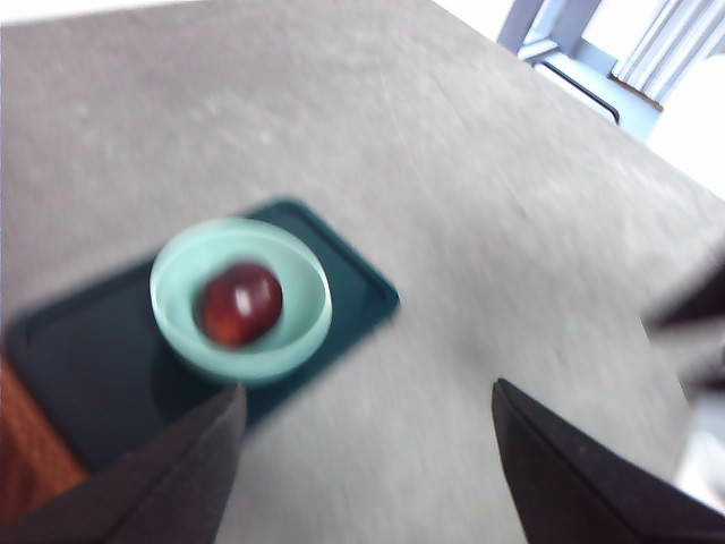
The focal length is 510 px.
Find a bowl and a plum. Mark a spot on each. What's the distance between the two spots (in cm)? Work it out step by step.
Bowl: at (170, 296), depth ≈ 36.9 cm
Plum: at (240, 303), depth ≈ 35.2 cm
Offset in the image plane ≈ 5.5 cm
Depth offset = 36.9 − 35.2 = 1.7 cm
Distance = √(offset in the image plane² + depth offset²) = √(5.5² + 1.7²) = 5.8 cm
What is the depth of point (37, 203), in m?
0.42
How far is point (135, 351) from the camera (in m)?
0.37
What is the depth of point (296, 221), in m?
0.49
